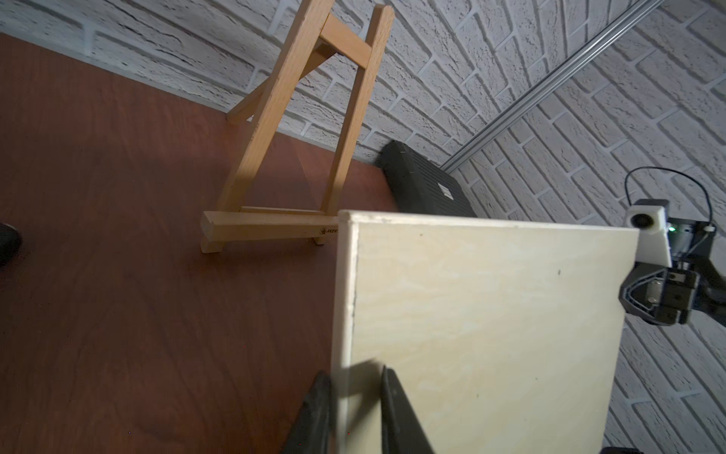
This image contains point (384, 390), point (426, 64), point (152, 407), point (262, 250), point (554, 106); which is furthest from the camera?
point (554, 106)

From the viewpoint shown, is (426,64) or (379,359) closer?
(379,359)

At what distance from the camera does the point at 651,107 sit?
610 millimetres

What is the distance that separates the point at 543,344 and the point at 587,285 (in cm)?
7.3

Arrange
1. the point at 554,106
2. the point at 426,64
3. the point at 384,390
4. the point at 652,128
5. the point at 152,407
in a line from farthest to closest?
the point at 554,106 > the point at 652,128 > the point at 426,64 > the point at 152,407 > the point at 384,390

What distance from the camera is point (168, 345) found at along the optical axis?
21.2 centimetres

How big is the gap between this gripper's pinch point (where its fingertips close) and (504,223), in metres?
0.095

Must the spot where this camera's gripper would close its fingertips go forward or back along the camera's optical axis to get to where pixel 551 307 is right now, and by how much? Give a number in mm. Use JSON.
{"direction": "forward", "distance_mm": 70}

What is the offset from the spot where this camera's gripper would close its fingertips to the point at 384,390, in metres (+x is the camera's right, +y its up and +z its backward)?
(0.009, 0.002, 0.012)

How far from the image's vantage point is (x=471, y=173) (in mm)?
892

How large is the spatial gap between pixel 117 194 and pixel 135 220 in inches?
1.19

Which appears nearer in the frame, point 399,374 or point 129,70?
point 399,374

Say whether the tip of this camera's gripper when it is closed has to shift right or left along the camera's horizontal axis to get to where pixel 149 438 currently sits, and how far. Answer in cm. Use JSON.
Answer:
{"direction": "left", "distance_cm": 14.8}

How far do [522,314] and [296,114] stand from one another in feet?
1.618

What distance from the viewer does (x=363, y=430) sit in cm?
8.9

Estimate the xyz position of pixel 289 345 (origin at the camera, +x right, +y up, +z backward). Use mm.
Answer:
(-75, -118, -282)

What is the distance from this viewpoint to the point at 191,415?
20.0 cm

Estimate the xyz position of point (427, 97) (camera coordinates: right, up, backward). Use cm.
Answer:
(16.6, 30.0, -60.7)

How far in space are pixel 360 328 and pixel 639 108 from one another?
0.933 meters

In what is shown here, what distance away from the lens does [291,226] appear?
0.954 feet

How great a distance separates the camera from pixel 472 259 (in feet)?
0.371

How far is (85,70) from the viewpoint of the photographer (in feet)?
0.939

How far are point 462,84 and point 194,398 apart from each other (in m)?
0.728

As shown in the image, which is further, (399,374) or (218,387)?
(218,387)

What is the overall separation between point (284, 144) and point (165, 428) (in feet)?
1.300

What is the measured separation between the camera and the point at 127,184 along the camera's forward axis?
0.836ft

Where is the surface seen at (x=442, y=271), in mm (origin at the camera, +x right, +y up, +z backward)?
(35, -15, -104)
